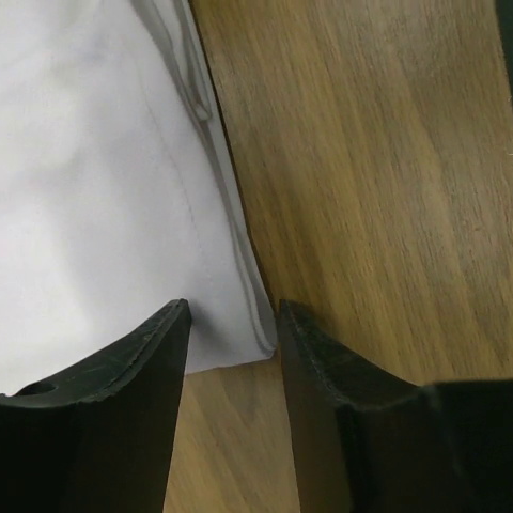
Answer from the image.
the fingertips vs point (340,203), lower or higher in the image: lower
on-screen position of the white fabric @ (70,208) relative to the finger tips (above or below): above
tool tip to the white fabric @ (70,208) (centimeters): 7.2
